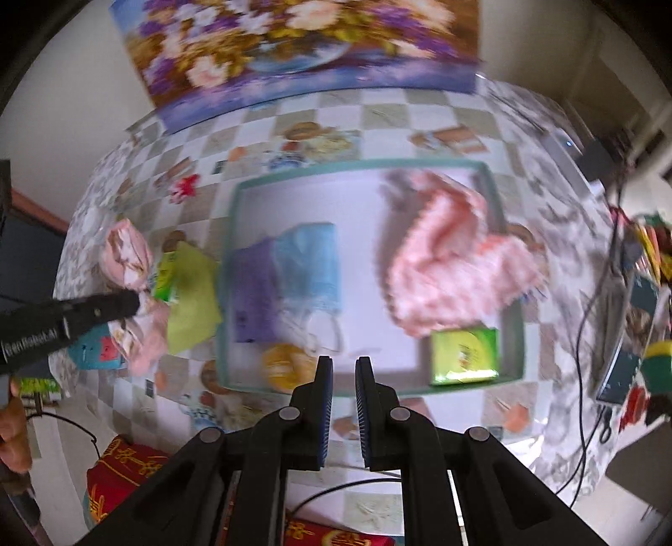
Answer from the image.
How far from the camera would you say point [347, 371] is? 24.0 cm
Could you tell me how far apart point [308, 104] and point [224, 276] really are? 29.8 cm
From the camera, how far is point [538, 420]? 19.3 cm
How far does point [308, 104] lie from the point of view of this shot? 32.3 cm
